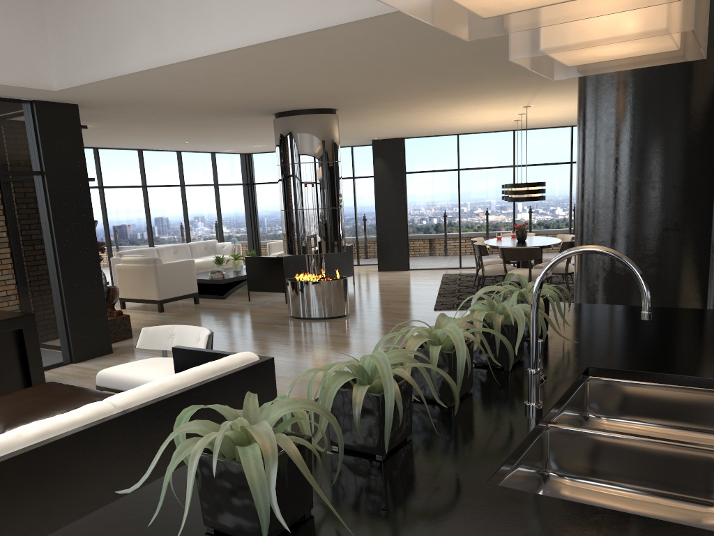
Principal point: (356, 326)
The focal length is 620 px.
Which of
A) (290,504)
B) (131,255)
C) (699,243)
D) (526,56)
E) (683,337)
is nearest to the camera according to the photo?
(290,504)

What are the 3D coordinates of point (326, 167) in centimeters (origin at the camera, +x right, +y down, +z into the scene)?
(-39, -207, 798)

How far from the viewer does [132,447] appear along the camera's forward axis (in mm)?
2752

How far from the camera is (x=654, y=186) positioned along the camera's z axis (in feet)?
11.8

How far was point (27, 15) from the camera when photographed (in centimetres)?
550

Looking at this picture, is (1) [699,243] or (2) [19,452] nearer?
(2) [19,452]

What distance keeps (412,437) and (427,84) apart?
19.0 feet

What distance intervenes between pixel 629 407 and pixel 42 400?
3444 millimetres

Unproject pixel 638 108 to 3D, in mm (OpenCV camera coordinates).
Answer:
(1601, -1242, 3503)

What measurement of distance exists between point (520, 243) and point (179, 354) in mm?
6914

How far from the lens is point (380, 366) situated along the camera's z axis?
4.20 feet

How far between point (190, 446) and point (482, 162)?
1234cm

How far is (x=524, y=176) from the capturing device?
1241 centimetres

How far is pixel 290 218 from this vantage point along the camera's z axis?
27.0ft

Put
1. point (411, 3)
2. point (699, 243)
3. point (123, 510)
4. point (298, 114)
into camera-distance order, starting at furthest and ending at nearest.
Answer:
point (298, 114) > point (699, 243) > point (411, 3) > point (123, 510)

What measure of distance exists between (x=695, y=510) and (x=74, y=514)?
227 cm

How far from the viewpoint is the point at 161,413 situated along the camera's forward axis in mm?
2878

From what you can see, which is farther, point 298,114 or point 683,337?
point 298,114

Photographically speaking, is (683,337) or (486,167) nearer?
(683,337)

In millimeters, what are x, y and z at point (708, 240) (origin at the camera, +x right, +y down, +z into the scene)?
(2178, -536, 3811)

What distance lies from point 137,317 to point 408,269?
5939 millimetres

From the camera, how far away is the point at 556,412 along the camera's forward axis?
5.35ft

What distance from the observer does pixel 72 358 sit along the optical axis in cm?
672
